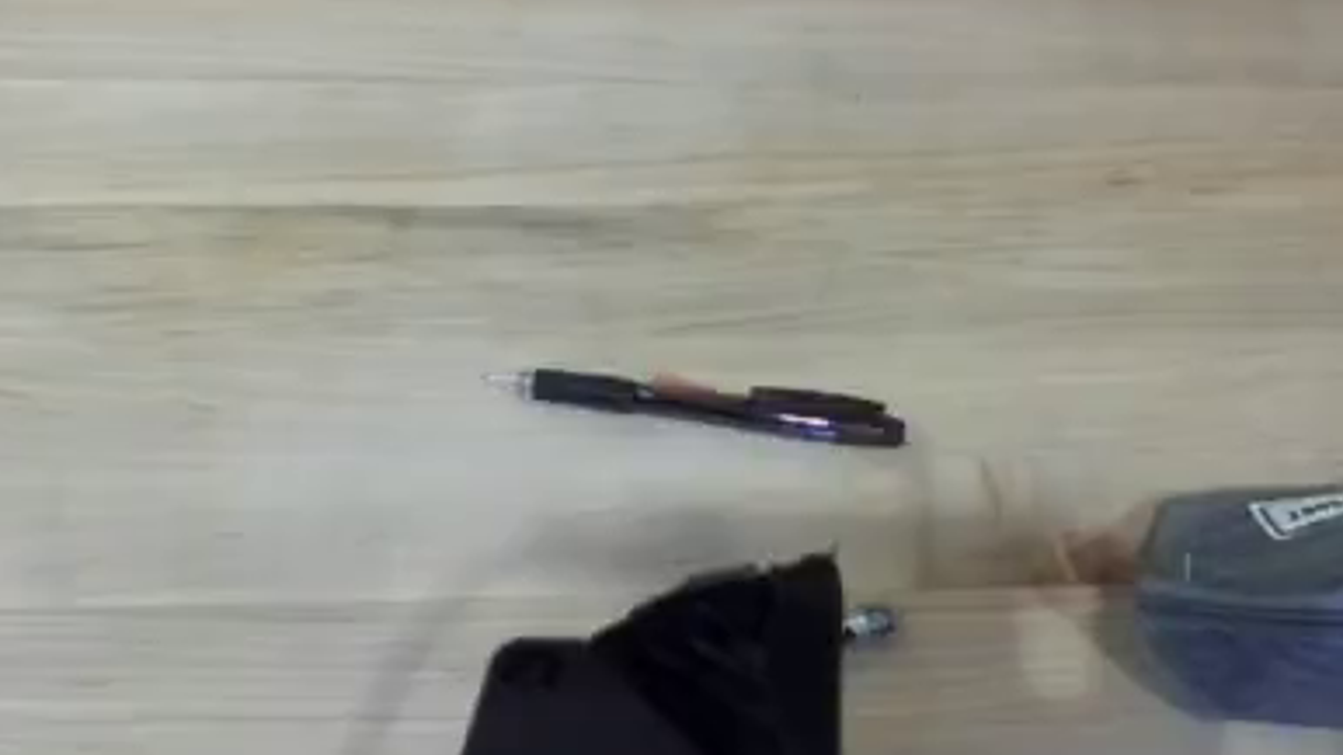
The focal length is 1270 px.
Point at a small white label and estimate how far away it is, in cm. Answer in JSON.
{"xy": [1285, 516], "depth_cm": 40.0}
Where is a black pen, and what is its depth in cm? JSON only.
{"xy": [781, 412], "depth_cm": 43.3}
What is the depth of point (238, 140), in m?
0.44
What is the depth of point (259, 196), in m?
0.44
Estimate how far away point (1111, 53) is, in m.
0.47
